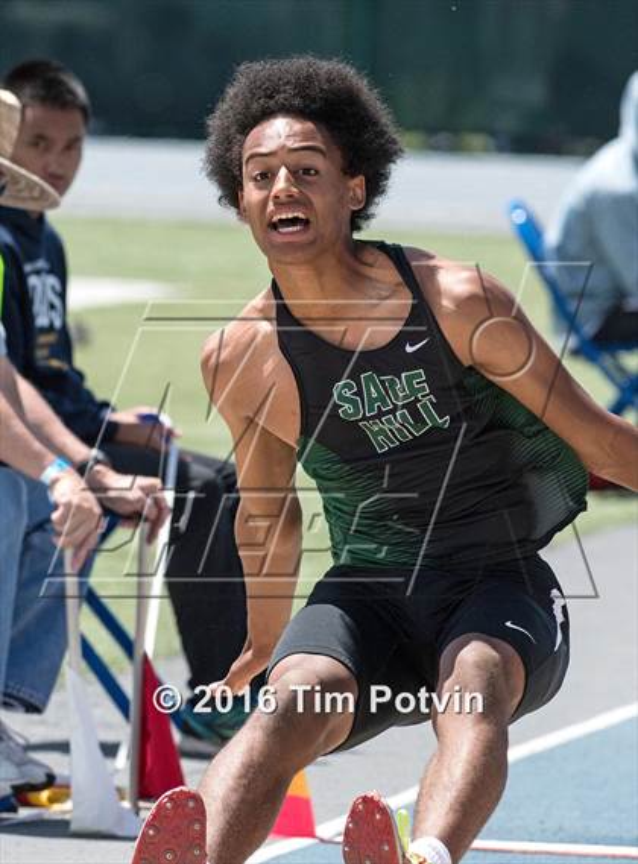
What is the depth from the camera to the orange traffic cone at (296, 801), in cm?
1139.1
